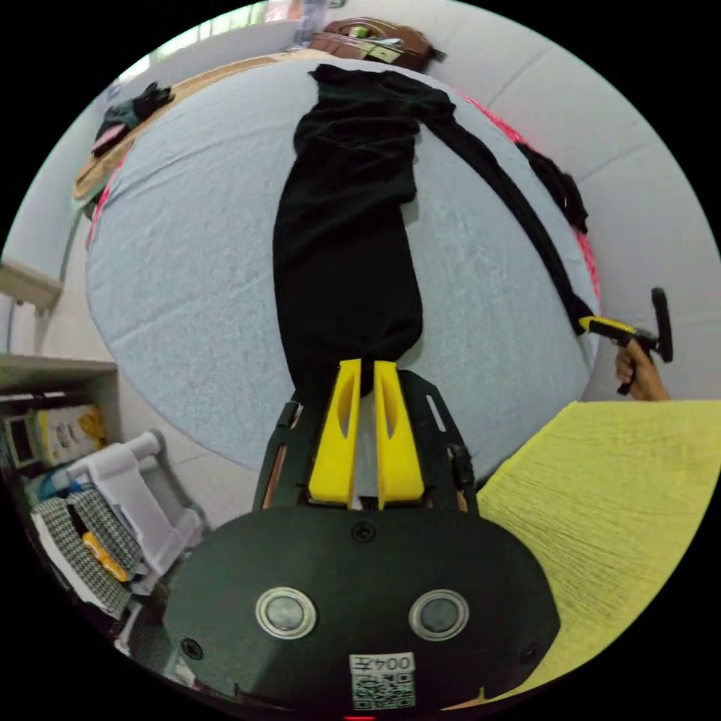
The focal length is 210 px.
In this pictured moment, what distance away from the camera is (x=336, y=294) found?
0.220 m

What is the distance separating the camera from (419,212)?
0.829ft

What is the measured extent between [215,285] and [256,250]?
6.0cm

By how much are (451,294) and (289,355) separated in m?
0.215

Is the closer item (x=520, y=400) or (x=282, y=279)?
(x=282, y=279)

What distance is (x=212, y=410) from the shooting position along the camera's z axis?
0.610 ft

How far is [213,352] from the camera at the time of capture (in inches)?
7.43

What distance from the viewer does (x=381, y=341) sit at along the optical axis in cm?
23.0

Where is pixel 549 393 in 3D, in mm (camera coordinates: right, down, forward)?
(350, 50, 309)

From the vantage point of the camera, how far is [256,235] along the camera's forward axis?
0.202 m

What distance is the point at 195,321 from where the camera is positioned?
0.604 feet

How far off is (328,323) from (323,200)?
0.518ft

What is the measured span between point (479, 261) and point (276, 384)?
32.7cm

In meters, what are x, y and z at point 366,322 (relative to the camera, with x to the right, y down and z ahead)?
(0.002, -0.048, 0.228)

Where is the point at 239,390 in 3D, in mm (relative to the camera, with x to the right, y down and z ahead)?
(-128, 24, 194)

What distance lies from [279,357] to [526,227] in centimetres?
53.1

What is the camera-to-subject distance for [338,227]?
21.6cm

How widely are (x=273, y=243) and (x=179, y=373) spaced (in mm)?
178

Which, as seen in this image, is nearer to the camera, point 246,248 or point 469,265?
point 246,248

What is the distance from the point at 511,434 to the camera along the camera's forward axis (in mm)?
279
